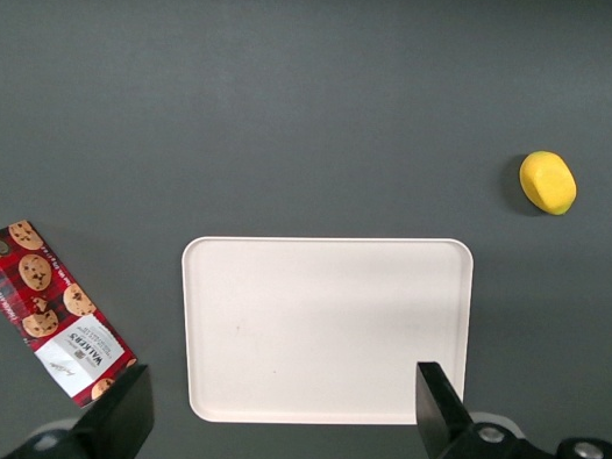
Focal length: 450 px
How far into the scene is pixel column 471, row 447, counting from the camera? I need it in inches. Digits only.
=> 3.9
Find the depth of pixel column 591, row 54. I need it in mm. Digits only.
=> 519
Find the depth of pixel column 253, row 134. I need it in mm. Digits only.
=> 550
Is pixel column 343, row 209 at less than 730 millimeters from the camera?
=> yes
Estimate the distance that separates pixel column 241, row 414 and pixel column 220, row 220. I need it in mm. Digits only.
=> 267
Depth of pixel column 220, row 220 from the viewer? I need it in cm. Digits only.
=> 57.2
